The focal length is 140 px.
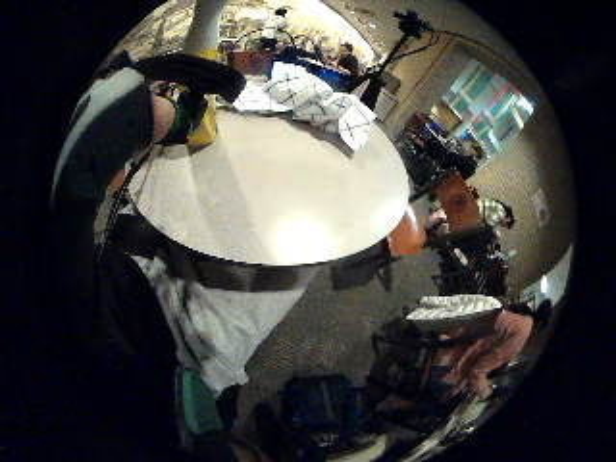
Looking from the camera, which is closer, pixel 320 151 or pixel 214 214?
pixel 214 214

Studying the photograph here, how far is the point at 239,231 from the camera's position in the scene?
0.462 feet

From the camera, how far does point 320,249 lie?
16.2 centimetres

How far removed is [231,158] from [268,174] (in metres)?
0.059

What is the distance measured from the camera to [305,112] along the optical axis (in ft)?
0.859

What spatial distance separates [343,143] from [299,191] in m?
0.199

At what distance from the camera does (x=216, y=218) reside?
0.452 feet

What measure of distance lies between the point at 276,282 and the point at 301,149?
0.816ft

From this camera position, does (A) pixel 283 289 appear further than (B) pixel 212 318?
Yes

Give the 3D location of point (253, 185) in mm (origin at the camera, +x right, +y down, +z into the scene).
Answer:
(-74, -46, 170)

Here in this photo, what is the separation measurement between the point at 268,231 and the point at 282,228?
0.016 meters

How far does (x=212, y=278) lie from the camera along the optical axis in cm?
20.4

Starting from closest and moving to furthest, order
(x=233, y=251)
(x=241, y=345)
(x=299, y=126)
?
(x=233, y=251) < (x=241, y=345) < (x=299, y=126)

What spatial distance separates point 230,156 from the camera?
17.7 cm

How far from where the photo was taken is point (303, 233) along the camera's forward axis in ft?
0.540

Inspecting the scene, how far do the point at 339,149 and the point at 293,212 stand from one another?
0.655ft

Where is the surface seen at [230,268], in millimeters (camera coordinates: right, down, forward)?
(-145, 81, 228)

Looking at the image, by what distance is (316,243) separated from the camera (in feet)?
0.538

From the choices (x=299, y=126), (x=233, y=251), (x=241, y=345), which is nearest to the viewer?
(x=233, y=251)

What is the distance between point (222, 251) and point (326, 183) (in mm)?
167

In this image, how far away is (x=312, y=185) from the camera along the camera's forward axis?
207 mm

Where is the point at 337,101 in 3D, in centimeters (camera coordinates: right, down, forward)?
(5.4, -26.0, 24.9)
